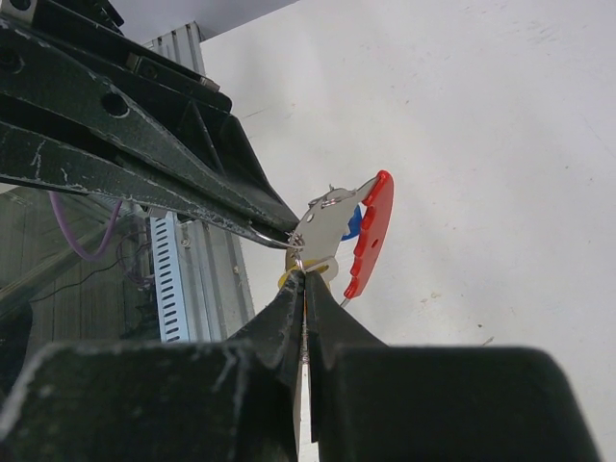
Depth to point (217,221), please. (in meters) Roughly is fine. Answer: about 0.15 m
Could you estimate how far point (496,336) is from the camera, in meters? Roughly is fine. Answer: about 0.38 m
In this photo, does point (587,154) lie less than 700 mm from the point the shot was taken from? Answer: yes
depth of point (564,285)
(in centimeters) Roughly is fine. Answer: about 38 cm
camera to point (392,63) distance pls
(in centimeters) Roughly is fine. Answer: about 54 cm
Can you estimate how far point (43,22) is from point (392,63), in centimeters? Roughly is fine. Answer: about 49 cm
